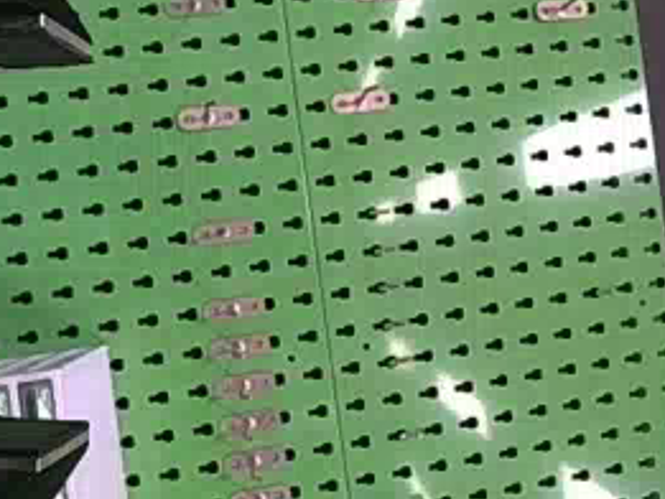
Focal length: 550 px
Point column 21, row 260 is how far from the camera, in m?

~0.711 m

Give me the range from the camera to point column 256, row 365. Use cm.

~72.1 cm

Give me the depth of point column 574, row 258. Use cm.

~75.6 cm

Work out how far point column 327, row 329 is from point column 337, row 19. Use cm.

~41.4 cm

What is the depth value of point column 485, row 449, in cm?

~74.6 cm

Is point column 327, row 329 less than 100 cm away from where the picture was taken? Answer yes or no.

yes

